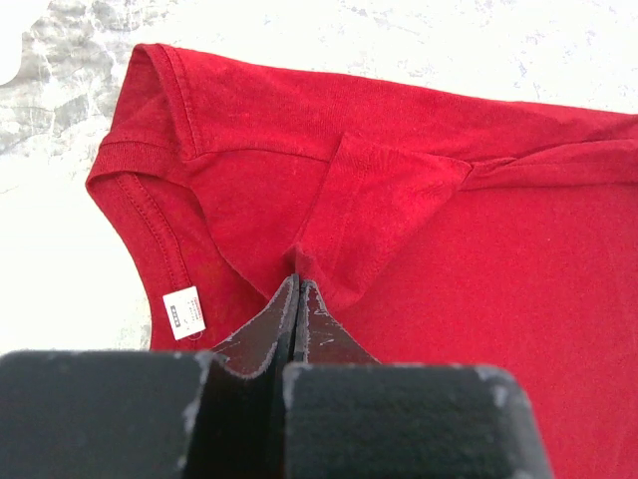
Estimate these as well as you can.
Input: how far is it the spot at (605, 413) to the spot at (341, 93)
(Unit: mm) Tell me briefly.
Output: Going straight from the spot at (605, 413) to the spot at (341, 93) covers 364mm.
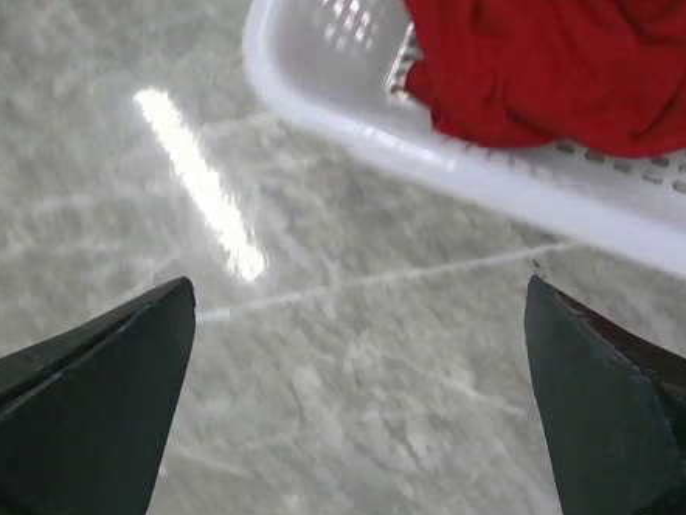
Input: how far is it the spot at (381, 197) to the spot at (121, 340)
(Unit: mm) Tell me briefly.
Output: Going straight from the spot at (381, 197) to the spot at (121, 340) covers 242mm.
